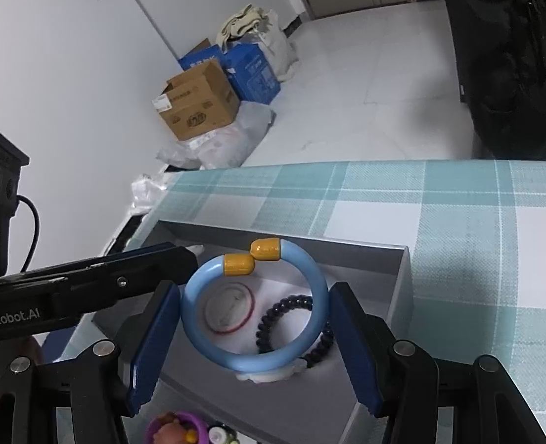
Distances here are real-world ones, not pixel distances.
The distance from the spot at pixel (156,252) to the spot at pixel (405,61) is 55.3 in.
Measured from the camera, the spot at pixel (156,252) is 5.4 in away.
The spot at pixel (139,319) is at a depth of 3.4 in.
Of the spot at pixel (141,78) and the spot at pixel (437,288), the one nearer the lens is the spot at pixel (437,288).
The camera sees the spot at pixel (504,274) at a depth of 5.7 in.
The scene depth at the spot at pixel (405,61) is 44.9 in.
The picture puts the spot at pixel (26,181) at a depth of 29.4 in.
